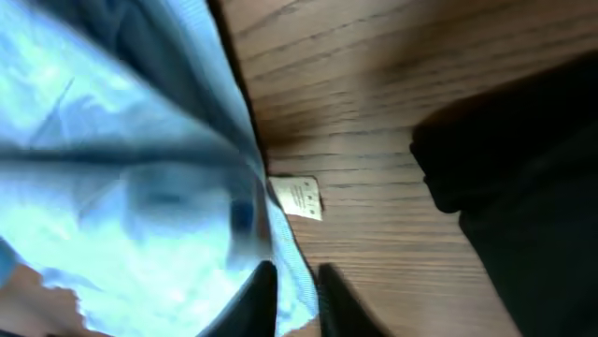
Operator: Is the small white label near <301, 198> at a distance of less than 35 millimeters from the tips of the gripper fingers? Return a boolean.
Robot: false
